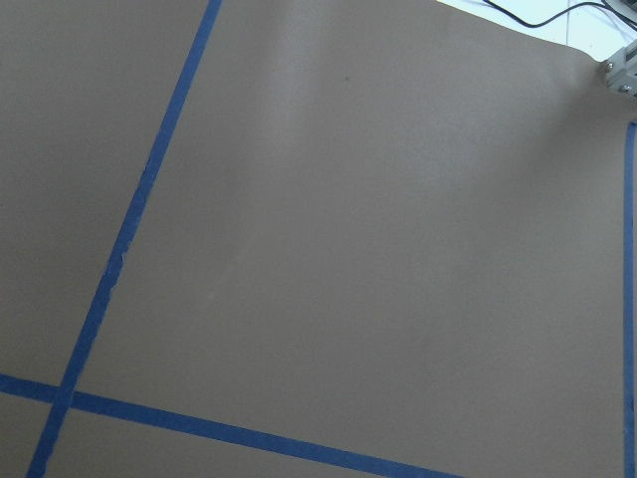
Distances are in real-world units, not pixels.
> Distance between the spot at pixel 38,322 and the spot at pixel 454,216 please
Roughly 301 mm
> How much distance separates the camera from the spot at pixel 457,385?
Roughly 329 mm
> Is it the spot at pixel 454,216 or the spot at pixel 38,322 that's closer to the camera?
The spot at pixel 38,322
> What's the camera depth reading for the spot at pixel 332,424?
Roughly 306 mm
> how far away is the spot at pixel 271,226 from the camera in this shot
Roughly 335 mm
